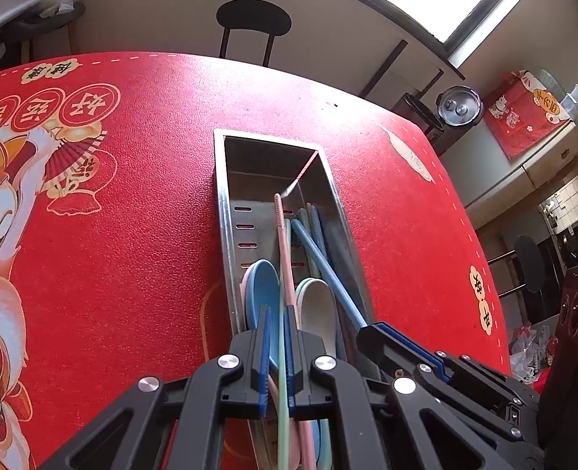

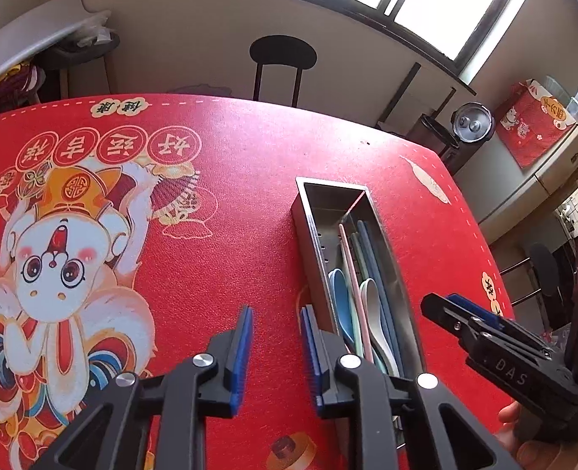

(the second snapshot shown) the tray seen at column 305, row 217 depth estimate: 24.7 centimetres.
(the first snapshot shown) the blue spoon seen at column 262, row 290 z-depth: 15.6 centimetres.
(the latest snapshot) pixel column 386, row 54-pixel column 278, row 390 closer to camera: Pixel column 278, row 390.
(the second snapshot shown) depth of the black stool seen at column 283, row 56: 71.8 centimetres.
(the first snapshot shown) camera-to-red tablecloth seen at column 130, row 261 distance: 14.9 centimetres.
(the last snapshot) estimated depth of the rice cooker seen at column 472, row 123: 109.8 centimetres.
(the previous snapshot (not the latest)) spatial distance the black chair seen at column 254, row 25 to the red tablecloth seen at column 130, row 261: 79.8 centimetres.
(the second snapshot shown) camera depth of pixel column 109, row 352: 15.6 centimetres.
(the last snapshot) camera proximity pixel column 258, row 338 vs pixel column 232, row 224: Pixel column 258, row 338.
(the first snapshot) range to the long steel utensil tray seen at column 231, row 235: 14.5 centimetres.
